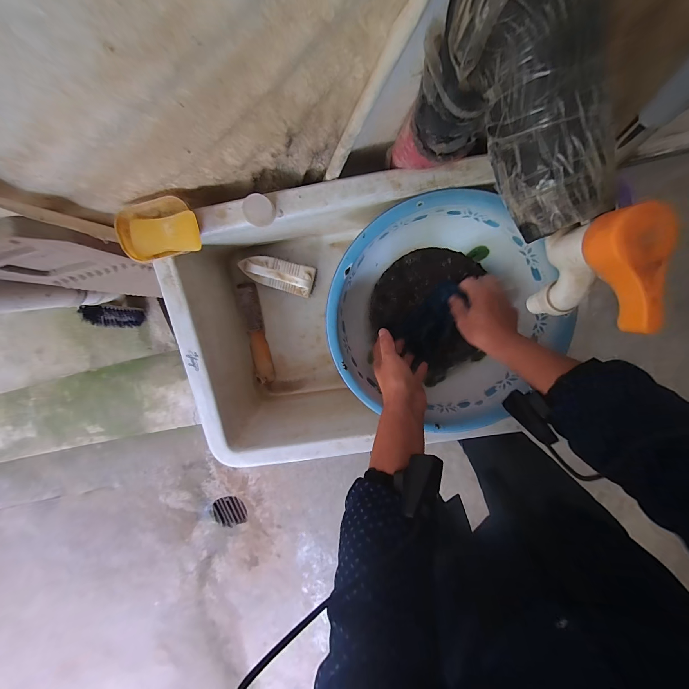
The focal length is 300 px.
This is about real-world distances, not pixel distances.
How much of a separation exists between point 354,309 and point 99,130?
1.188 ft

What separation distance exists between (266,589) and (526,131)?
2084 millimetres

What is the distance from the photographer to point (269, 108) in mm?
273

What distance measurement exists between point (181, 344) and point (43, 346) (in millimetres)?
830

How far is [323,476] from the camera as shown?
1.377 meters

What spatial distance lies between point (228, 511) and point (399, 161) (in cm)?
169.6

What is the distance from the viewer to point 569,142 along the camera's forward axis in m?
0.155

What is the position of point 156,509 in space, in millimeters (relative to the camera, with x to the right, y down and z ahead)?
(-929, 812, 1500)

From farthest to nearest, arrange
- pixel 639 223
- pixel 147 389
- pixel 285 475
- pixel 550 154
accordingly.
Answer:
pixel 285 475, pixel 147 389, pixel 550 154, pixel 639 223

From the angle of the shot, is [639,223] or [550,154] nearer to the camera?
[639,223]

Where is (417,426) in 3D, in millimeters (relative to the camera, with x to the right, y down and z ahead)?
(98, 112, 413)

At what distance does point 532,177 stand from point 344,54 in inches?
6.92

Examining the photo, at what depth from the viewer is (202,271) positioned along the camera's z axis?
0.511 m

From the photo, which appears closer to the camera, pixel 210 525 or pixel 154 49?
pixel 154 49

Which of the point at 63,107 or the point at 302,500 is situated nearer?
the point at 63,107

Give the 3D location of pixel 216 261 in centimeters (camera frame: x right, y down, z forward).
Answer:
(-23.7, -15.4, 56.2)

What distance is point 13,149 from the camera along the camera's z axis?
254 millimetres

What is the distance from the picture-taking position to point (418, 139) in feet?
1.058

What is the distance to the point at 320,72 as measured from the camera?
243 mm

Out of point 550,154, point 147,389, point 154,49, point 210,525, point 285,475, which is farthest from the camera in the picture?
point 210,525

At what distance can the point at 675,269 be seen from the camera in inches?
51.72

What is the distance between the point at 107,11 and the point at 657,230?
0.298 metres

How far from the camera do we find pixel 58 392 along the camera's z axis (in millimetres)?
1162
